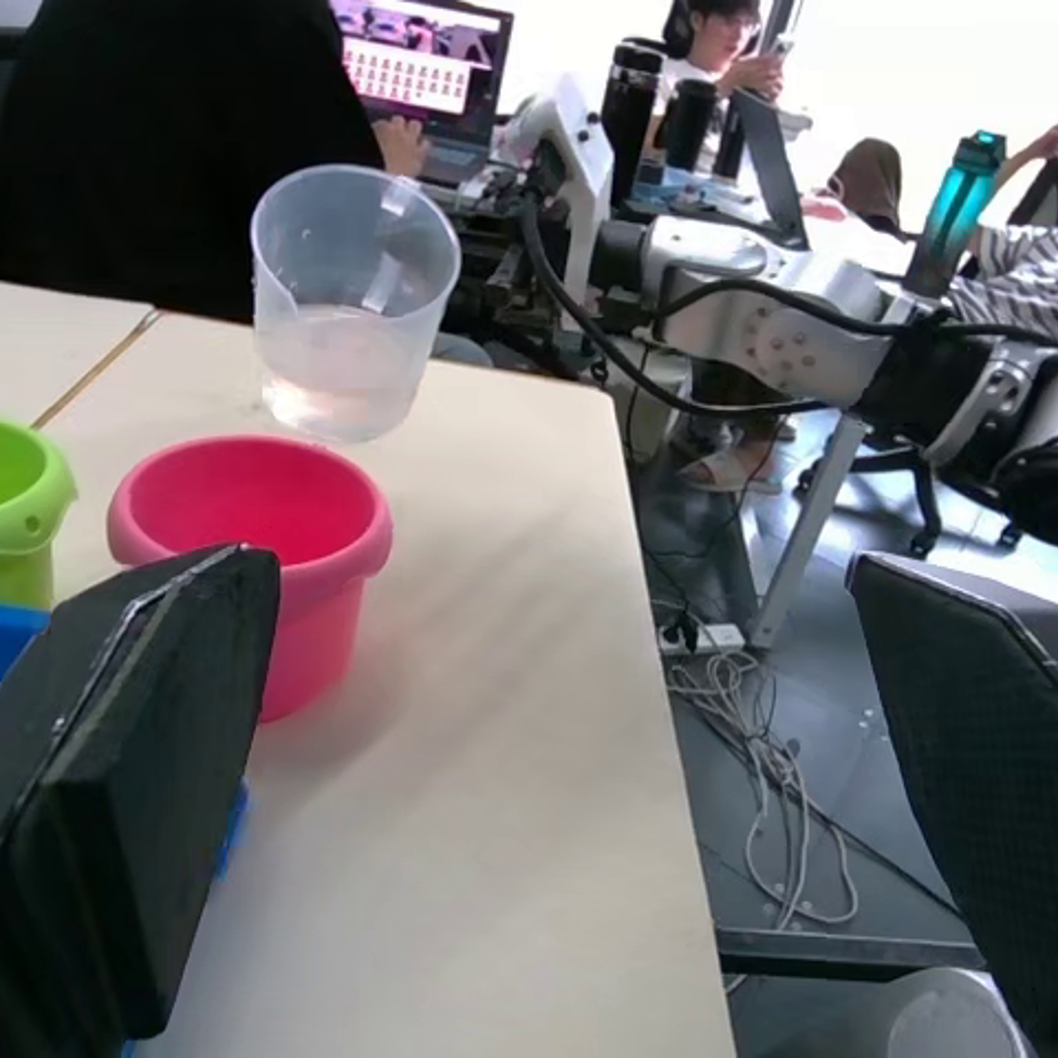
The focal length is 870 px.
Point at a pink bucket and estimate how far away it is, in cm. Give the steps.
Location: (287, 497)
Opposite edges: (176, 445), (353, 642)
Size in pixels = sqrt((353 - 176)**2 + (642 - 445)**2) = 265 px
Actual size ~ 11.5 cm
Depth = focal length * actual size / size in pixels = 870 * 11.5 / 265 = 37.8 cm
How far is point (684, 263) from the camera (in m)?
0.432
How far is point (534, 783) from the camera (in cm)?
36.9
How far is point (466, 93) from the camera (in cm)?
135.7
